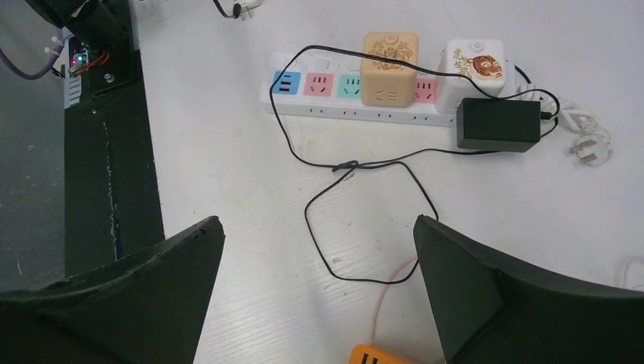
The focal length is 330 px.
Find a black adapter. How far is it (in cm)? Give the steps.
Pixel: (499, 123)
Opposite edges: (497, 151), (499, 99)
Apparent size = sqrt((499 - 497)^2 + (151 - 99)^2) = 52 px
Actual size: about 5.2 cm
Distance from the camera = focal length * actual size / apparent size = 330 * 5.2 / 52 = 33.0 cm
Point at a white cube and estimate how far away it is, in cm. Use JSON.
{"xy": [475, 59], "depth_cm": 31.9}
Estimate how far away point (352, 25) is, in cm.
46.7
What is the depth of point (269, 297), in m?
0.352
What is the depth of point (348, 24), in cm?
46.9
